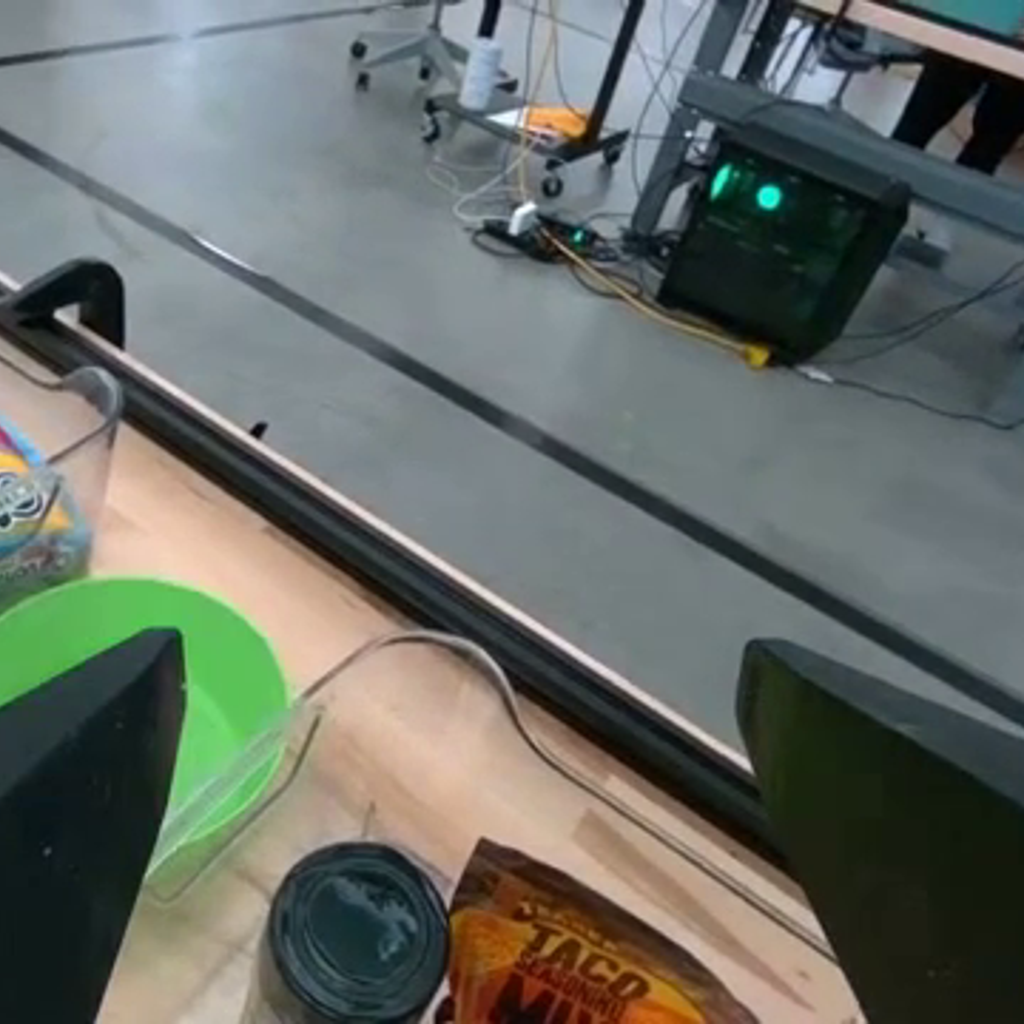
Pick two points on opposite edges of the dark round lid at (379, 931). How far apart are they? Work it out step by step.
True size: about 4.4 cm
Edge pixels: (265, 931), (448, 931)
Apparent size = 448 - 265 = 183 px
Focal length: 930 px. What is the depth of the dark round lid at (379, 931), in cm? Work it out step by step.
Depth = focal length * true size / apparent size = 930 * 4.4 / 183 = 22.4 cm
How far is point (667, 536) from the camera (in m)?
1.991
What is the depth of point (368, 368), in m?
2.265
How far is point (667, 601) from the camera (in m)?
1.831
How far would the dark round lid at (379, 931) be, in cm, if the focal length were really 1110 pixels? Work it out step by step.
Depth = focal length * true size / apparent size = 1110 * 4.4 / 183 = 26.7 cm
